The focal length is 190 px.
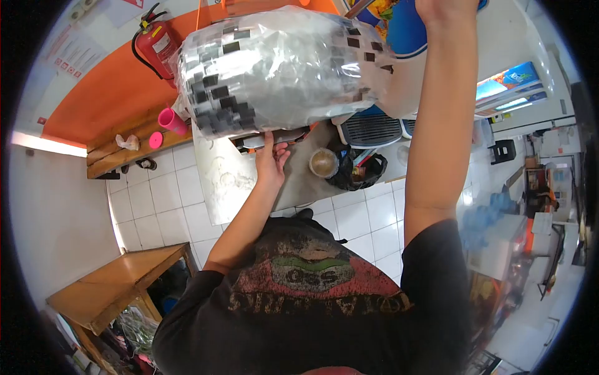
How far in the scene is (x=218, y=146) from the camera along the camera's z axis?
61.9 cm

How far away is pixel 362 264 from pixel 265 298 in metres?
0.174

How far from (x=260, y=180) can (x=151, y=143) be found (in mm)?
981

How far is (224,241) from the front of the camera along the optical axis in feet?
1.292

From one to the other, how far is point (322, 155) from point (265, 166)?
0.219m

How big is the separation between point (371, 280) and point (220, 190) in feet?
1.824

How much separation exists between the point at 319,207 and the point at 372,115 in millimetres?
998

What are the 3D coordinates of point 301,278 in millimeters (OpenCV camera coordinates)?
(-4, 138, 256)

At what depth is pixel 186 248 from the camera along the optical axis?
125.3 centimetres

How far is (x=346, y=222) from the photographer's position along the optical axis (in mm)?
1579

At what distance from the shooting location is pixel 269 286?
23.1 cm

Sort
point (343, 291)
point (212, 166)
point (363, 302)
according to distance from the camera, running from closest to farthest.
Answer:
1. point (363, 302)
2. point (343, 291)
3. point (212, 166)

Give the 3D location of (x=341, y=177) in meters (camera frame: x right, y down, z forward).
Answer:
(0.125, -0.017, 0.654)

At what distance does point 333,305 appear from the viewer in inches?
7.88

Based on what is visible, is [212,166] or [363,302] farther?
[212,166]

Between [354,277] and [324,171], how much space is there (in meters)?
0.387

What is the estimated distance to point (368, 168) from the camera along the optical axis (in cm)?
70.1

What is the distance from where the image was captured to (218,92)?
0.446 ft

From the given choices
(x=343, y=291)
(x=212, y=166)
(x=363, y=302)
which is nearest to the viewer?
(x=363, y=302)

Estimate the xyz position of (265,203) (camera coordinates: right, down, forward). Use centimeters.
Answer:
(-8.8, 4.7, 43.1)

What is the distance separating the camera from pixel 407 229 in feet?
0.838
